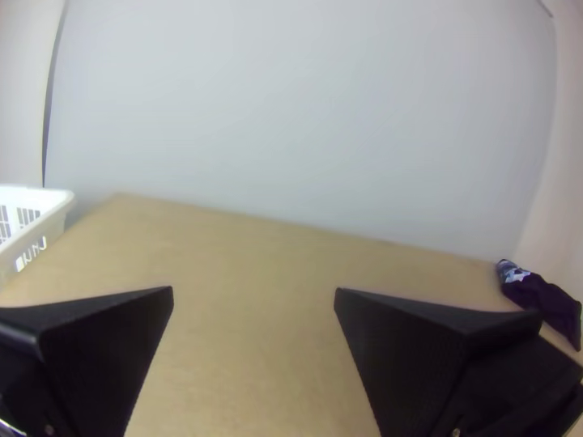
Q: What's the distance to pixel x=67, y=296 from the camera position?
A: Close to 8.2 inches.
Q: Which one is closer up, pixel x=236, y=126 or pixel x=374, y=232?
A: Pixel x=236, y=126 is closer to the camera.
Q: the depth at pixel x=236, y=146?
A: Roughly 27.3 inches.
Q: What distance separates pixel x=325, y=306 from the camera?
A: Somewhere near 12.9 inches.
